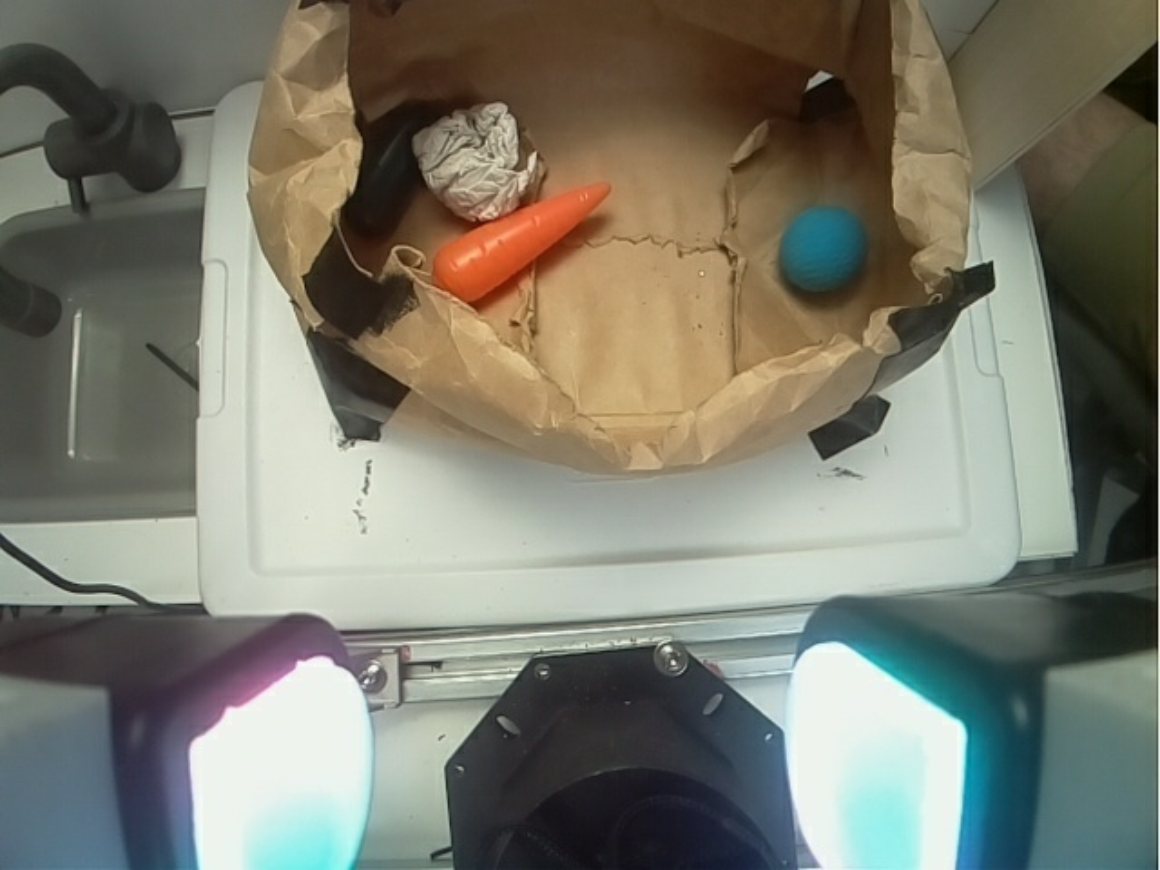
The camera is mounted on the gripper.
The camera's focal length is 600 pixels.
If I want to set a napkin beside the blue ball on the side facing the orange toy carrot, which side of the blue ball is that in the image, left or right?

Left

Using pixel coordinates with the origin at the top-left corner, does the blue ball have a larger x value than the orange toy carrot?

Yes

